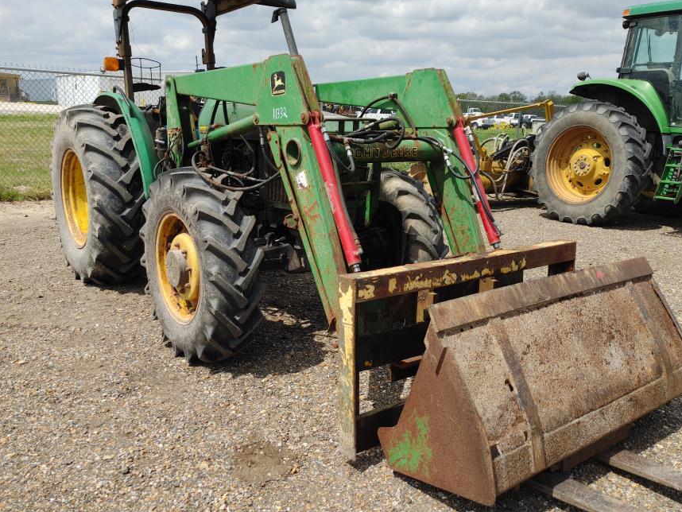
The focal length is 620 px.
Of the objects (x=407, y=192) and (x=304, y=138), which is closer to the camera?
(x=304, y=138)

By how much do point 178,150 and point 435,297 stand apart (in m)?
2.54

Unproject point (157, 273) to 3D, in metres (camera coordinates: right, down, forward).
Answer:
(-1.18, 0.11, 4.03)

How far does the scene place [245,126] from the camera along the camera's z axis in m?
3.74

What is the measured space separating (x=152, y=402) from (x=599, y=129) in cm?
680

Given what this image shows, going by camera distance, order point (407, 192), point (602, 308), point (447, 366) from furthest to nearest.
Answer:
point (407, 192) → point (602, 308) → point (447, 366)

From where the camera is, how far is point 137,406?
3295 mm

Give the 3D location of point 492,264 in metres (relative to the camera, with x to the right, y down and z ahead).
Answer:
(0.71, 0.04, 2.88)

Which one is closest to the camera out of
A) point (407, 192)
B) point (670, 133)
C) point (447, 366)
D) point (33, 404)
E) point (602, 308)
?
point (447, 366)

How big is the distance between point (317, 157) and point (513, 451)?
1660 millimetres

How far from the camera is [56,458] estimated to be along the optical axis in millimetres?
2833

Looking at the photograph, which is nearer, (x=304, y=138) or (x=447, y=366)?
(x=447, y=366)

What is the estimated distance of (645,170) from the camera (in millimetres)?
7598

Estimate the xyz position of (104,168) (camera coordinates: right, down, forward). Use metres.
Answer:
(-1.77, -0.65, 4.73)

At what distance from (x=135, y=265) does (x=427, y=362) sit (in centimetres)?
338

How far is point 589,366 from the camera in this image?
2.62m

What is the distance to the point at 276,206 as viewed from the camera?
3.93m

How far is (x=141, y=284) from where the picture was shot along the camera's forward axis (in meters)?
5.42

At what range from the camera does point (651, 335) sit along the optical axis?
9.46 ft

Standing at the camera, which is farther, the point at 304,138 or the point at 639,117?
the point at 639,117

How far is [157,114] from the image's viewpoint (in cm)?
538

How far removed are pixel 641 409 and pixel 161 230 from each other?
9.59 ft

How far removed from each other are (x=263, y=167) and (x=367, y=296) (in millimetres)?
1891
